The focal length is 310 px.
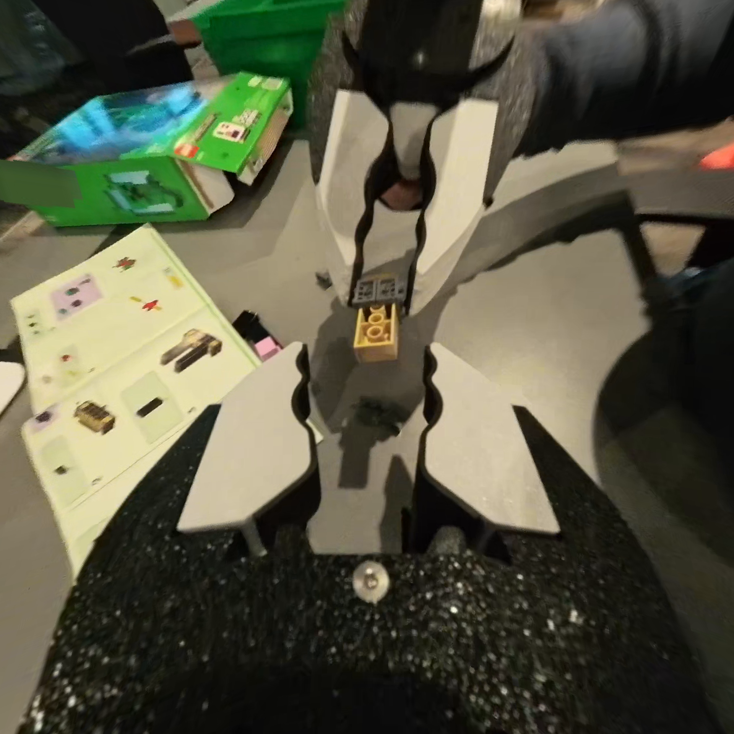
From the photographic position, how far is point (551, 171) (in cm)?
34.0

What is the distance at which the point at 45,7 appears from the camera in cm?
77.2

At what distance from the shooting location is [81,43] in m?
0.82

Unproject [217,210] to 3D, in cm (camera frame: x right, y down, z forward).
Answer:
(-19.5, -20.4, 40.1)

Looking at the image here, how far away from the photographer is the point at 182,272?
34.1cm

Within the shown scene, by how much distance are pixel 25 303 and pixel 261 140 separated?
1.089 feet

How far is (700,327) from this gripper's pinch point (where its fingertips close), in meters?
0.23

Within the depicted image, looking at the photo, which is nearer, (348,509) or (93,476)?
(348,509)

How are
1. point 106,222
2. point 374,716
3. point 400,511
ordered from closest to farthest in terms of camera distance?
point 374,716
point 400,511
point 106,222

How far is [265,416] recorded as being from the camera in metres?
0.09

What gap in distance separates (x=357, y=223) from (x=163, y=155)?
327 mm

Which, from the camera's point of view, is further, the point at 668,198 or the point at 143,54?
the point at 143,54

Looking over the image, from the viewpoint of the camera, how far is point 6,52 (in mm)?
2359

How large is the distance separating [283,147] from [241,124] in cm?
11.3

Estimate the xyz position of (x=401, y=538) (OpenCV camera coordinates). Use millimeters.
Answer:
(21, 102, 184)

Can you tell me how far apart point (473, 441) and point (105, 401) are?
0.29 m

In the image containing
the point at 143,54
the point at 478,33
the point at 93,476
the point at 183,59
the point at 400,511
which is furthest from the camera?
the point at 183,59

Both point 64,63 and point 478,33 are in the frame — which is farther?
point 64,63

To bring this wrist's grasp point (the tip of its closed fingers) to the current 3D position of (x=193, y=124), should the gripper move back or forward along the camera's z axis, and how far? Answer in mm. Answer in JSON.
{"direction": "forward", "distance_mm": 212}

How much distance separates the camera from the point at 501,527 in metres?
0.06

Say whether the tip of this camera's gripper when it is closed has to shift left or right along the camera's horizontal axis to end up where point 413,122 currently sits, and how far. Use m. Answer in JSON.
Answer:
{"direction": "right", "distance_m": 0.022}

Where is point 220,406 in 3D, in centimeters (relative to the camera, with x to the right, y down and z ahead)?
(-4.4, 1.2, 9.1)

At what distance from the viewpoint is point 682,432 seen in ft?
0.62

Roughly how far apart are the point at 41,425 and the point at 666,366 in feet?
1.54

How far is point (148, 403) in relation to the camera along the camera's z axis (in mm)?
248

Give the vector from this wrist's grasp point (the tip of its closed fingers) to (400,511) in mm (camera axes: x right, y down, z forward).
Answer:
(21, 99, 47)

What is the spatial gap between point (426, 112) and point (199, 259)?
0.30m
